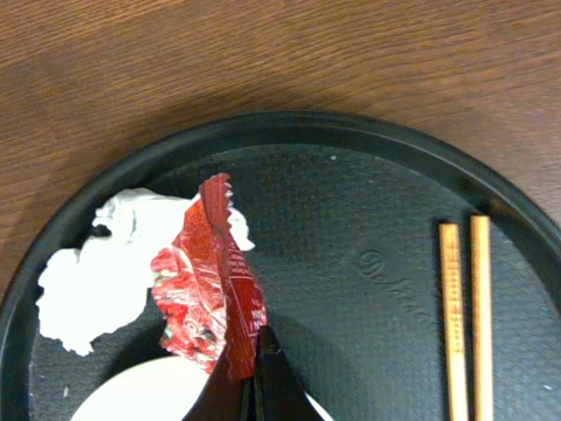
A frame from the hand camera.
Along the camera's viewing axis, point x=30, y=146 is 226 millimetres out.
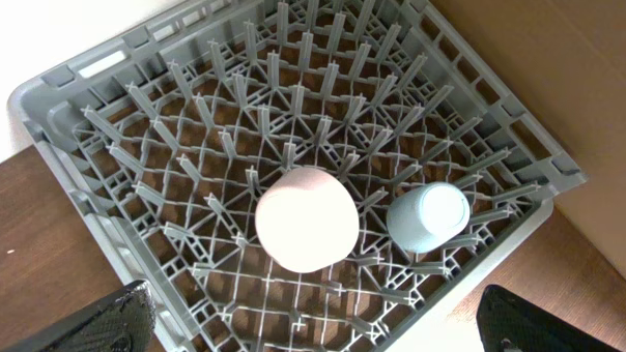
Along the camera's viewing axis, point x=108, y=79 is 427 millimetres out.
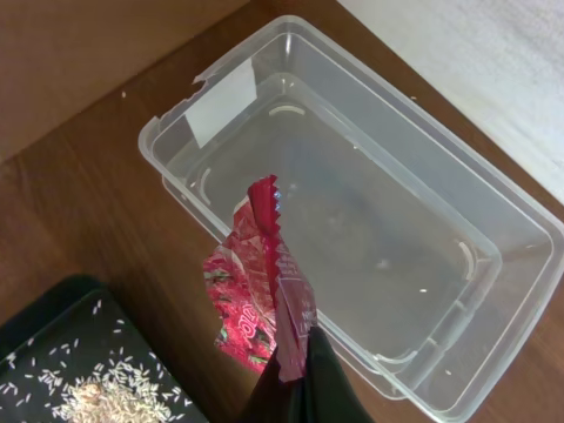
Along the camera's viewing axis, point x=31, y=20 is 319 millimetres out.
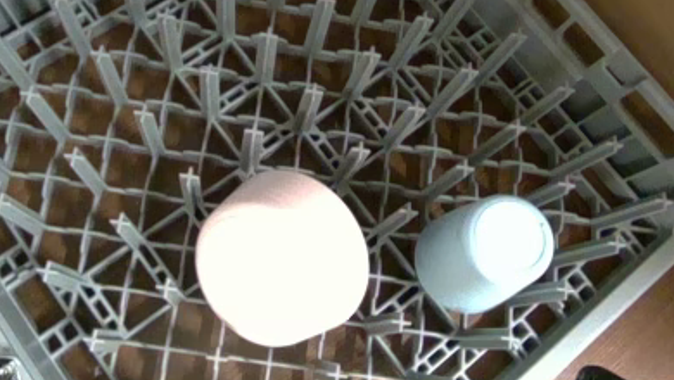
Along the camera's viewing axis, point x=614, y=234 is 507 millimetres out.
